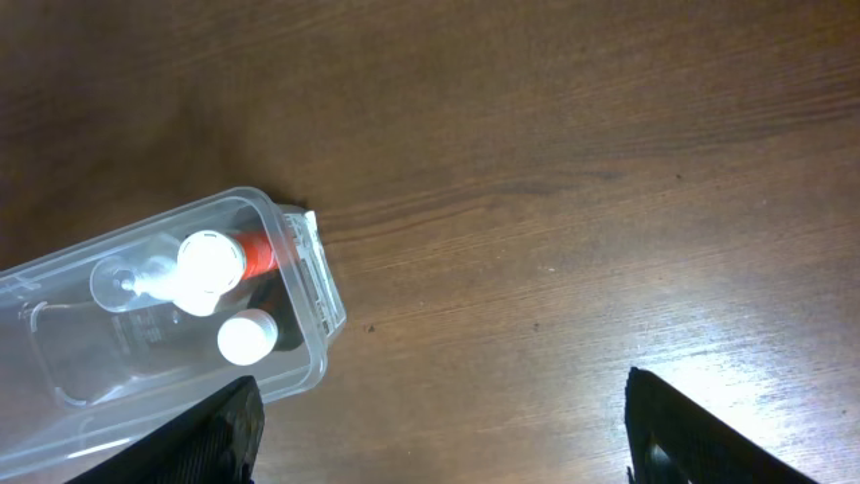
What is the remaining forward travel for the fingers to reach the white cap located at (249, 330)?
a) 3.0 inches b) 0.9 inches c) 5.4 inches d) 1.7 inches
c)

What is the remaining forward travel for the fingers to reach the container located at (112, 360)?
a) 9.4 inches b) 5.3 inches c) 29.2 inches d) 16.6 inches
a)

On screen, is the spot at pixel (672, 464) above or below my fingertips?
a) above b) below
b)

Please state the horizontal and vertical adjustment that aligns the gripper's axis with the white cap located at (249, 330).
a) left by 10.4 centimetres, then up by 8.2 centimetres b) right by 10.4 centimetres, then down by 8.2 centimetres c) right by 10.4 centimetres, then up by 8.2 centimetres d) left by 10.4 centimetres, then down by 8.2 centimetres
d)

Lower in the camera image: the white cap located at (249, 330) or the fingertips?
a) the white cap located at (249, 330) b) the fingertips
b)

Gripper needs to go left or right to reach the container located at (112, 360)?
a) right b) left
b)

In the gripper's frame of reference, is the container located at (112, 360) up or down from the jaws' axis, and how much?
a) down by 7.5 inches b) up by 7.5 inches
a)

